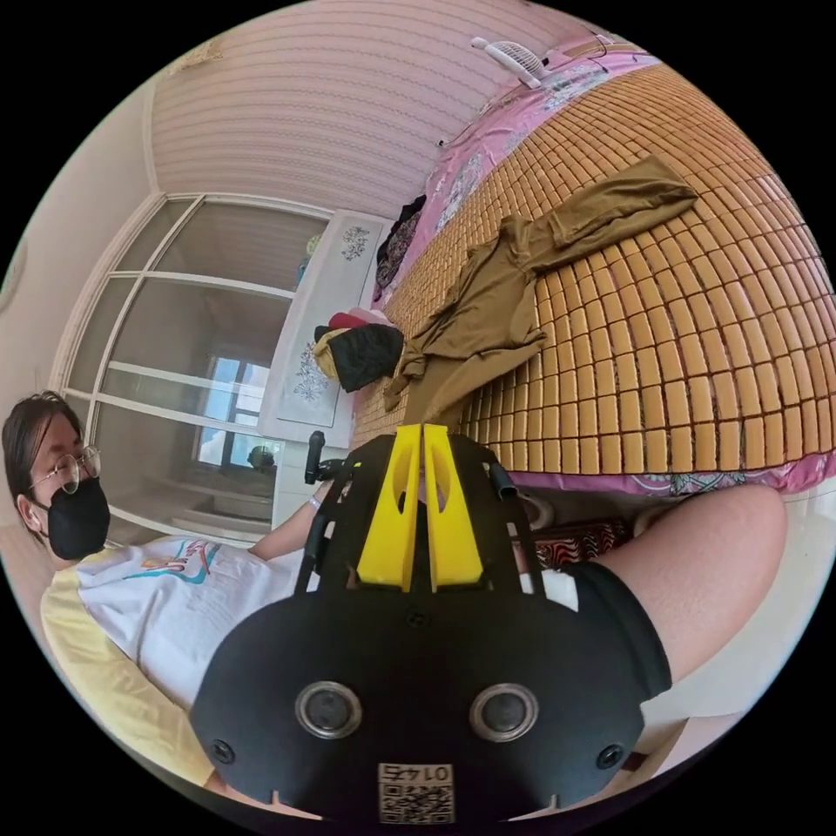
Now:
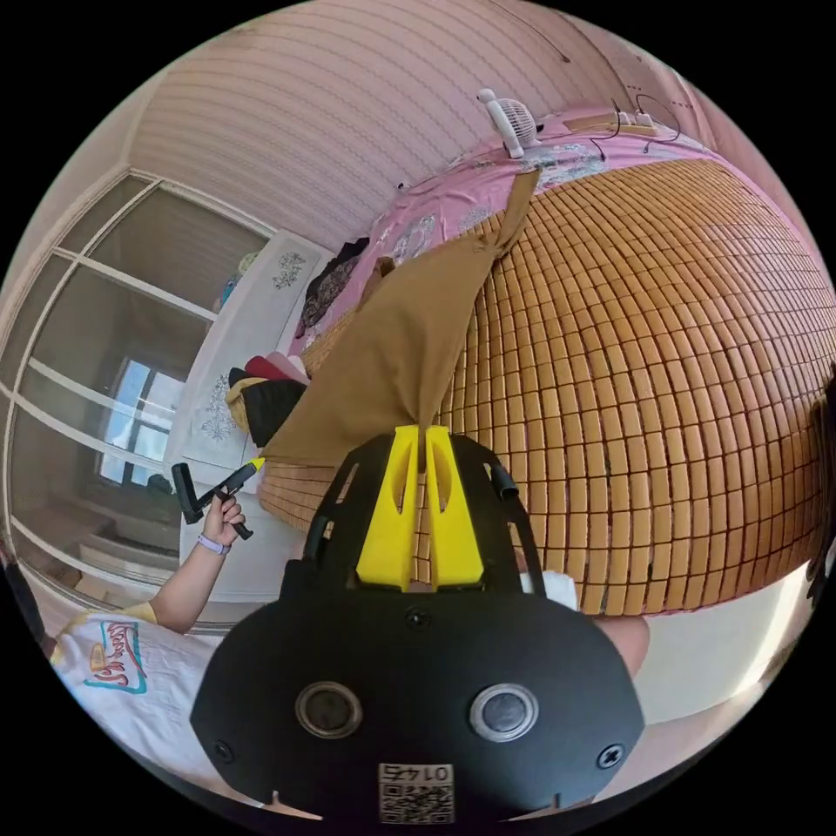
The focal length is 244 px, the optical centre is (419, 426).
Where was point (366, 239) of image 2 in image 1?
[423, 197]
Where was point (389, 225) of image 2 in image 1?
[441, 177]
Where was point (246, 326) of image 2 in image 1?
[325, 297]
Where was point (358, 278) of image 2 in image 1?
[423, 227]
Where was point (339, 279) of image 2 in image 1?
[405, 236]
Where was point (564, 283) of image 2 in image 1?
[608, 158]
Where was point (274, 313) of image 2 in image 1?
[350, 281]
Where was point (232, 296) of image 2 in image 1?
[305, 275]
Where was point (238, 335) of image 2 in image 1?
[318, 306]
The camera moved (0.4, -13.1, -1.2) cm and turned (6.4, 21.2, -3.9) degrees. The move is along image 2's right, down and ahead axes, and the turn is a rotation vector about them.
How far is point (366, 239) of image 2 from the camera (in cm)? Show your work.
Same point in image 1: (423, 197)
Lens distortion: too large to triangulate
Depth by eye ~ 107.3 cm
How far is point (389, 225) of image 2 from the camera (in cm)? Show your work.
Same point in image 1: (441, 177)
Lens distortion: too large to triangulate
Depth by eye ~ 92.2 cm
